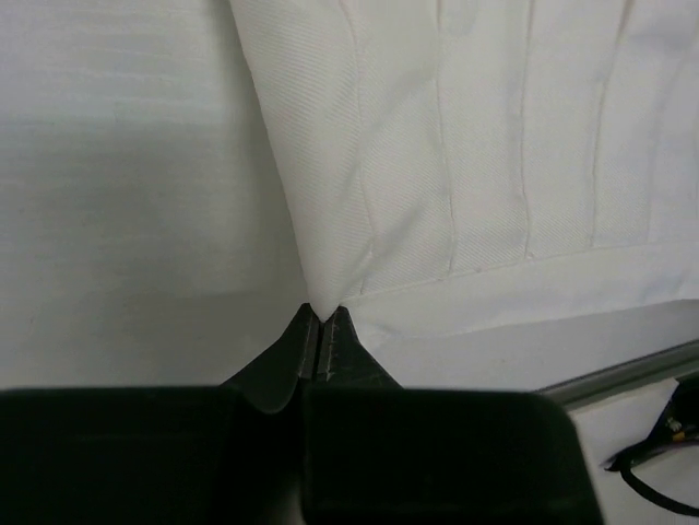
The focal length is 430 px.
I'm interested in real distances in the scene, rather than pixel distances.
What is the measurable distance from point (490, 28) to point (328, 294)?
11.6 cm

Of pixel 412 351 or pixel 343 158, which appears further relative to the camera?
pixel 412 351

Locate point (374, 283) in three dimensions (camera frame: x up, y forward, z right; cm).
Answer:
(-0.7, 18.3, 1.4)

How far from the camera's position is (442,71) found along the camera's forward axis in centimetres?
16.0

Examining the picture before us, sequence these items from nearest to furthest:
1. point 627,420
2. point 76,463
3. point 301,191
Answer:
1. point 76,463
2. point 301,191
3. point 627,420

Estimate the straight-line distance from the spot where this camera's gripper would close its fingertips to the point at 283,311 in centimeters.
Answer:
3.7

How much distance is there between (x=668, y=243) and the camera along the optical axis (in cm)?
25.2

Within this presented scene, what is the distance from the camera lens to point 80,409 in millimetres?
34

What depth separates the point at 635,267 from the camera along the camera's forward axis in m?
0.25

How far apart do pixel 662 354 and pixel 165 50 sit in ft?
1.35

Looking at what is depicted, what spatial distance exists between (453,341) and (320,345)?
0.485ft

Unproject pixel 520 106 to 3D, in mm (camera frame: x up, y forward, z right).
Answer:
(67, 180, 76)

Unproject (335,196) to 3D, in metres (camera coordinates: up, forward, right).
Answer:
(0.026, 0.156, -0.002)

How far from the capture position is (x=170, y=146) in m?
0.13

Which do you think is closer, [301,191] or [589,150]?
[301,191]

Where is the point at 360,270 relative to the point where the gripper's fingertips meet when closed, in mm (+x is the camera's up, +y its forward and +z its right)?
(15, 25, 13)

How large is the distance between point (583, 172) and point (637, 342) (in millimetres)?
186

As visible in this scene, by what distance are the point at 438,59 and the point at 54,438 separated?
16.4 cm

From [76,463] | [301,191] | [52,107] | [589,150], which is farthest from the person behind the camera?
[589,150]

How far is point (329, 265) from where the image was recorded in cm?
15.8

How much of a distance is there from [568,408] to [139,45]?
354 millimetres

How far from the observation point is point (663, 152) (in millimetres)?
224

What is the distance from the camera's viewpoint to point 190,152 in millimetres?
137

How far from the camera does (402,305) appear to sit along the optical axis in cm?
19.6

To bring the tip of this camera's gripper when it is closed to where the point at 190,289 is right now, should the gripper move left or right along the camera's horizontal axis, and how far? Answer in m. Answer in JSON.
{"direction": "left", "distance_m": 0.051}

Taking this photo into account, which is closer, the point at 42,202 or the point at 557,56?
the point at 42,202

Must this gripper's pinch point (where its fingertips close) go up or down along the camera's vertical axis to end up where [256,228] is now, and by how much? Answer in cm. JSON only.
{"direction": "up", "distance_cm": 3.1}
